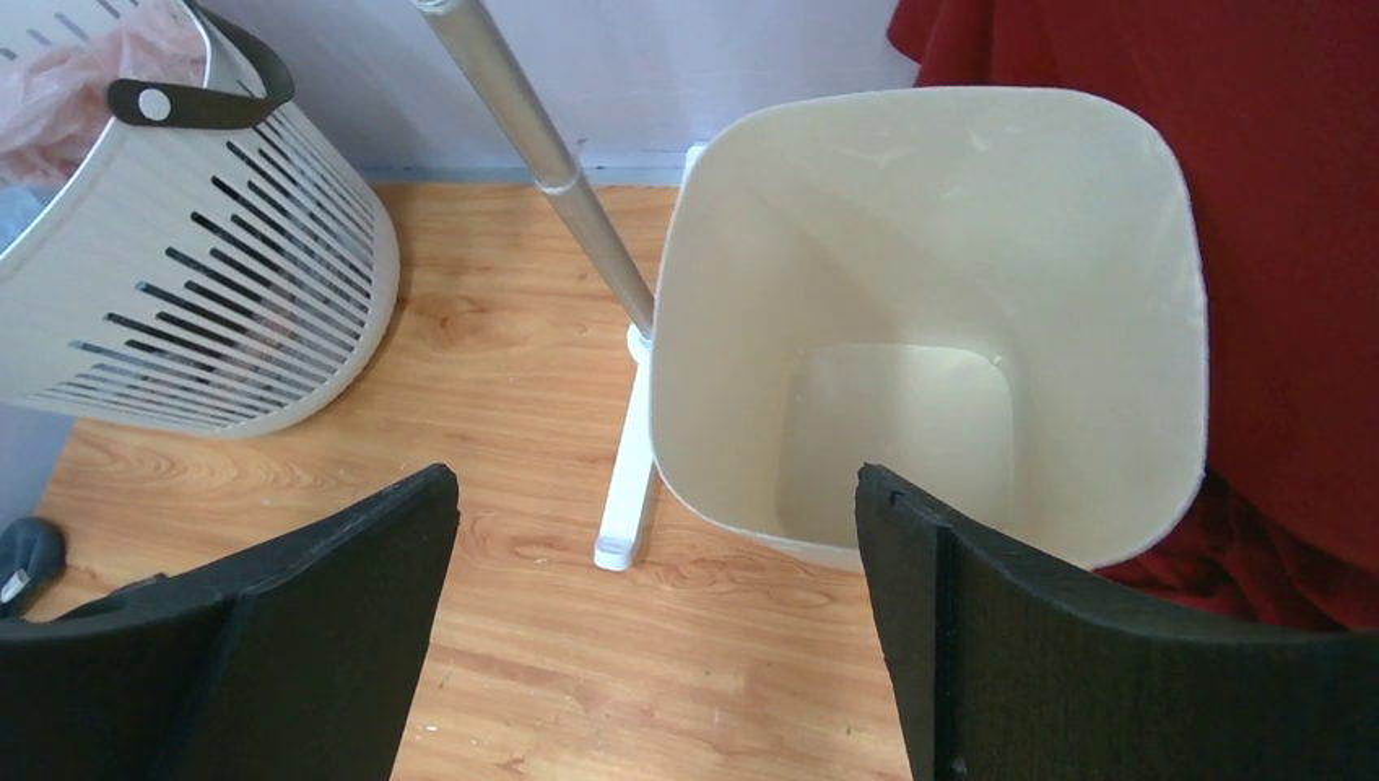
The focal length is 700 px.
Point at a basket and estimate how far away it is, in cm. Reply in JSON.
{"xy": [199, 275], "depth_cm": 46.0}
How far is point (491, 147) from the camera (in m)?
0.690
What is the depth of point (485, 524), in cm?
58.6
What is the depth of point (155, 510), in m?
0.680
